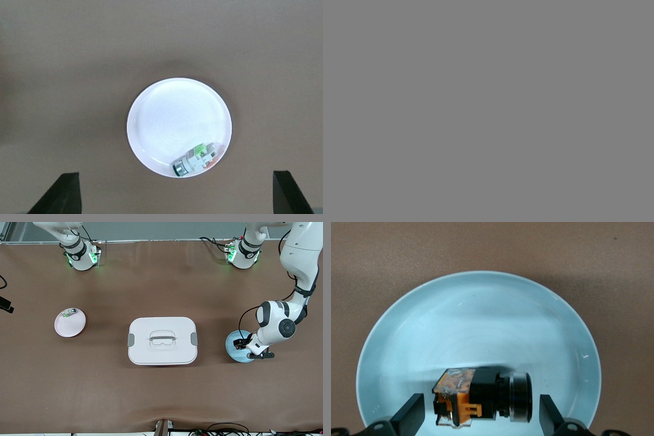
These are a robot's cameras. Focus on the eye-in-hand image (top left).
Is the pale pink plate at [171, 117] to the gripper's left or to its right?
Left
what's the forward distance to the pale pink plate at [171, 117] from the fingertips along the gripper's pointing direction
About 41.3 cm
